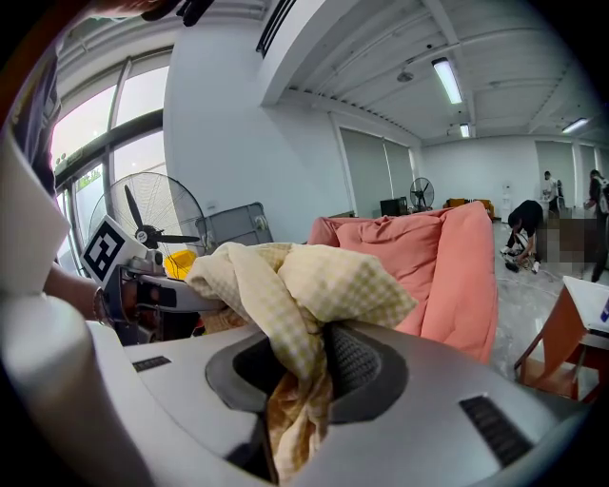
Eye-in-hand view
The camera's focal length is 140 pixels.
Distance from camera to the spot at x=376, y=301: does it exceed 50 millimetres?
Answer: Yes.
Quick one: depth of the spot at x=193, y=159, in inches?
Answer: About 46.4 inches.
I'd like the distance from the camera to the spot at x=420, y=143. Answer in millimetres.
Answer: About 3512 millimetres.
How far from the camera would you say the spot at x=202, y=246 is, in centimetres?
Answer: About 120.4 centimetres.
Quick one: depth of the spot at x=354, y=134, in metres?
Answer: About 2.450 metres.
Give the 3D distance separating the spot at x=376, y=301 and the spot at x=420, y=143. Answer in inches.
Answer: About 242.2 inches.
